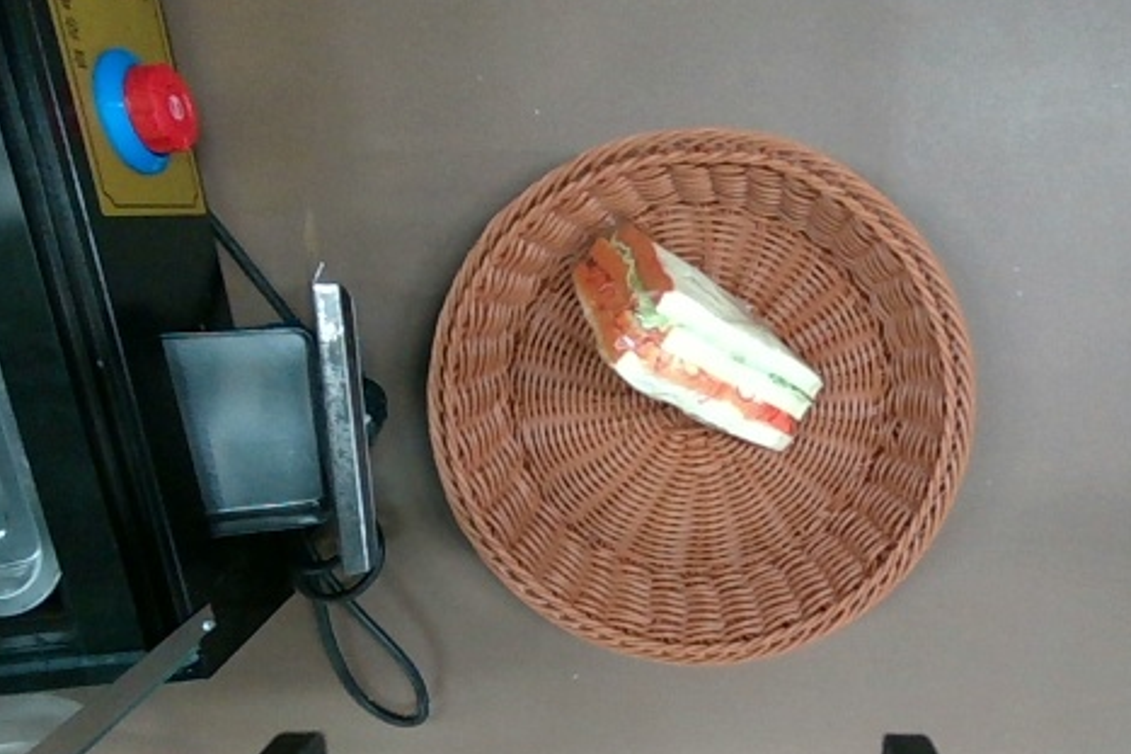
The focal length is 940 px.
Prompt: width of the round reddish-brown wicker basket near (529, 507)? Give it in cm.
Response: 29.3 cm

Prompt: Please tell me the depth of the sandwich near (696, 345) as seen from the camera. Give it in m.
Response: 0.431 m

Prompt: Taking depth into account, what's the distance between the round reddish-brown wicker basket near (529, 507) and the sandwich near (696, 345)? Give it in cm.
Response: 17.8 cm

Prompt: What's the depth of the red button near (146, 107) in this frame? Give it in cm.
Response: 44.3 cm

